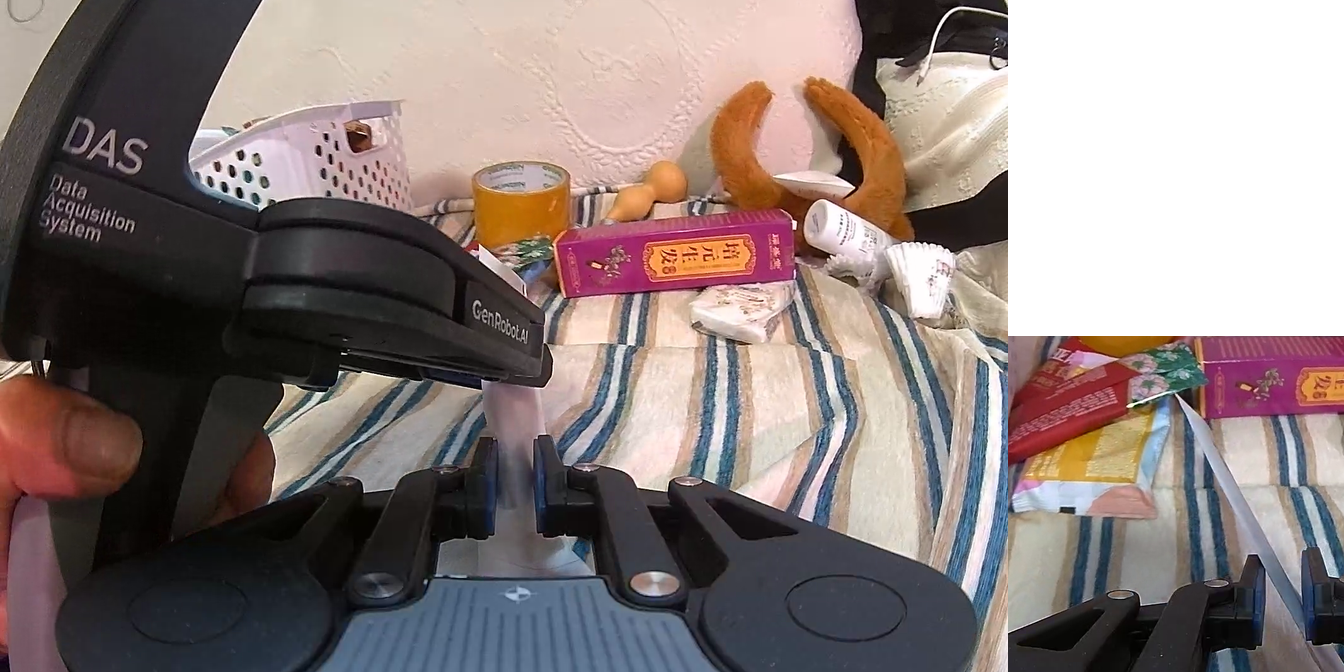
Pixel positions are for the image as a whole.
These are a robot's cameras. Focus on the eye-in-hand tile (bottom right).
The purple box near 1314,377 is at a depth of 11.1 in.
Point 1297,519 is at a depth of 9.3 in.
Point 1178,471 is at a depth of 10.3 in.
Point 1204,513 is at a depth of 9.3 in.
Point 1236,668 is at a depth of 6.7 in.
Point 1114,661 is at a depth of 3.4 in.
